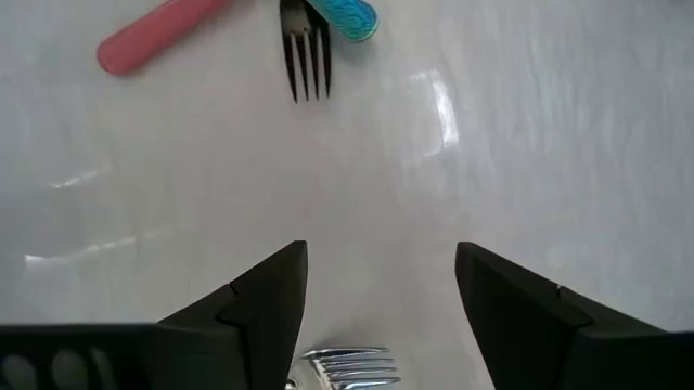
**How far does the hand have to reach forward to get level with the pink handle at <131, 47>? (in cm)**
About 11.3 cm along the axis.

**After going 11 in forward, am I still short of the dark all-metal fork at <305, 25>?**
No

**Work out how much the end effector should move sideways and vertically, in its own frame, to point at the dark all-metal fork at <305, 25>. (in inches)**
Shift 1.4 in to the left and 3.0 in up.

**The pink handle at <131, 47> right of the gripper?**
No

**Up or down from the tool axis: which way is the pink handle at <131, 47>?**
In the gripper frame, pointing straight at the pink handle at <131, 47> requires the gripper to move up.

